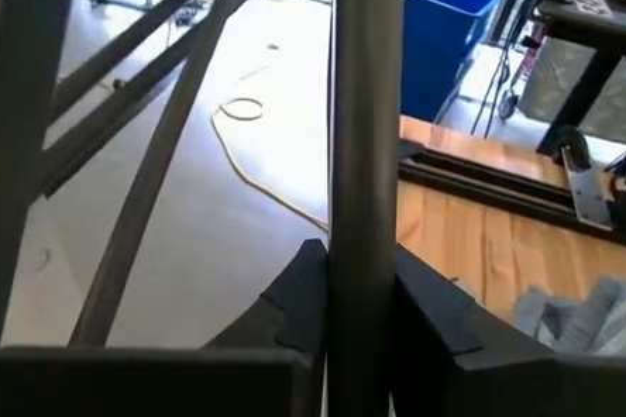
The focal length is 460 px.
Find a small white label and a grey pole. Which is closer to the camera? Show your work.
Small white label: pixel (590, 0), depth ~ 95.5 cm
Grey pole: pixel (367, 41), depth ~ 8.1 cm
Compare the depths: 8.1 < 95.5
Closer: grey pole
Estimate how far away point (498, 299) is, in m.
0.556
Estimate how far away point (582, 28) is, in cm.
90.6
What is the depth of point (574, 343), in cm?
35.0
